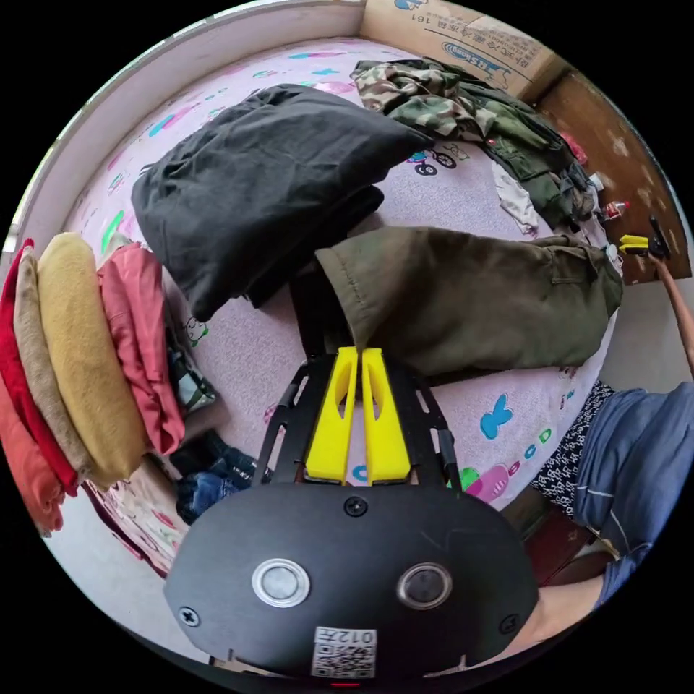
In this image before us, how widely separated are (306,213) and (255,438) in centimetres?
38.7

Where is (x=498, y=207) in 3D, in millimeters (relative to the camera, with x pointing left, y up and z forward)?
(-371, 366, 350)

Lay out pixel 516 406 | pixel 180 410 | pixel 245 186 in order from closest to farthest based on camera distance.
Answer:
pixel 245 186
pixel 180 410
pixel 516 406

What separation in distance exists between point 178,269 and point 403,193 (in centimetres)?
42.1

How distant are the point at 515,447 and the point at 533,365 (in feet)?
0.740

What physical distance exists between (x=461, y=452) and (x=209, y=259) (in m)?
0.544

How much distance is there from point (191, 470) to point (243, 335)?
0.298 meters

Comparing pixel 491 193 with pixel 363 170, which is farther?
pixel 491 193

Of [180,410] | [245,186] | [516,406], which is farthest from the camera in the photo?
[516,406]

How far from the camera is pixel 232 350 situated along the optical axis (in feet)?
1.123

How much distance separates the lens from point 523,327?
33.9 cm

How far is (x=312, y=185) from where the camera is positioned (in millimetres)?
160

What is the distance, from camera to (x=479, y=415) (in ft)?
1.250

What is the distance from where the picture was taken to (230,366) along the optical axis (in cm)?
34.4

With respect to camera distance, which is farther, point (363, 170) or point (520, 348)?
point (520, 348)

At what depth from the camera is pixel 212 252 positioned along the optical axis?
157 mm

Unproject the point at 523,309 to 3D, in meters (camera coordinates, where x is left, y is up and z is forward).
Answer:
(-0.369, 0.095, 0.335)

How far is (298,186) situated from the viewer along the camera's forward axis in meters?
0.157

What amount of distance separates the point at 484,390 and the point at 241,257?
477mm

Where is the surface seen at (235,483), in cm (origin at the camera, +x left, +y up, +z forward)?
(22.4, -25.2, 30.8)

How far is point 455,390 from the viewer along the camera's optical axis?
1.215ft

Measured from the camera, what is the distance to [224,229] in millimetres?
152

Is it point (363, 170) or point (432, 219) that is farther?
point (432, 219)
